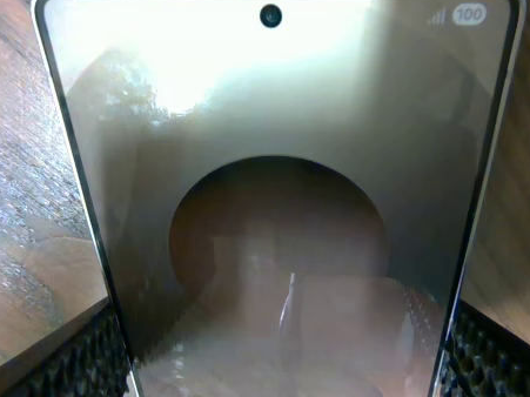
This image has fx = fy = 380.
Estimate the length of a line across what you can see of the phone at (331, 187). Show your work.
Actual span ≈ 8.1 cm
Edges: (80, 187), (483, 187)
Span in the image = 483 − 80 = 403 px
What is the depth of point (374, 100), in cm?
6.8
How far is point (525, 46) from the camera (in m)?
0.070
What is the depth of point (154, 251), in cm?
8.4
